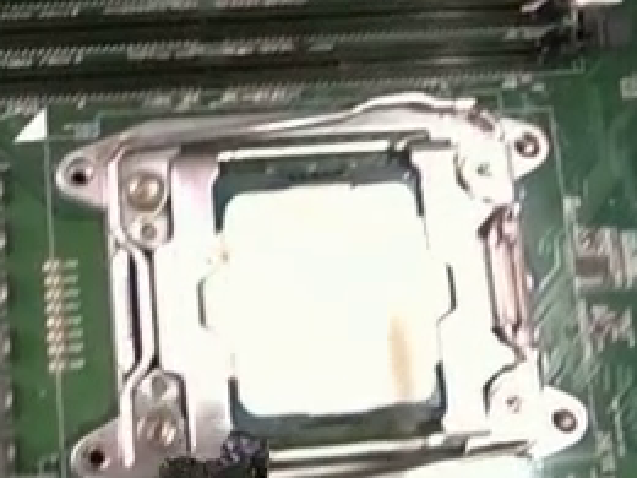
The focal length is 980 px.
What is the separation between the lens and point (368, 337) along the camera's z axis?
19.9 centimetres

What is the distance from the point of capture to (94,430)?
0.194m

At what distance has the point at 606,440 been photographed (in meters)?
0.217

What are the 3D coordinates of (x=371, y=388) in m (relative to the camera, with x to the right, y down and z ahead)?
(0.009, 0.029, 0.199)

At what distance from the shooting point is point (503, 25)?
21.6 cm

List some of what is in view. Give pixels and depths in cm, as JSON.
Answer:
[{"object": "metal-framed socket", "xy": [131, 253], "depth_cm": 19.3}, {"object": "cpu", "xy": [331, 295], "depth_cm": 19.8}]

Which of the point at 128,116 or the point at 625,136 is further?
the point at 625,136

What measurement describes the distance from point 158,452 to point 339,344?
4.1 centimetres

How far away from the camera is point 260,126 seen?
0.201m

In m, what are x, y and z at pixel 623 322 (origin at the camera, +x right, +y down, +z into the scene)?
(0.063, 0.017, 0.220)

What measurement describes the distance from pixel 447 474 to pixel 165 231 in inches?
2.91

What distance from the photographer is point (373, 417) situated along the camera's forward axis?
0.201 meters

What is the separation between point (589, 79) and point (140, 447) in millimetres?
124

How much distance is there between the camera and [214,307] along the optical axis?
19.4 centimetres

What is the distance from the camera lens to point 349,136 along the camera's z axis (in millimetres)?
204

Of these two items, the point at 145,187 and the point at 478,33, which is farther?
the point at 478,33
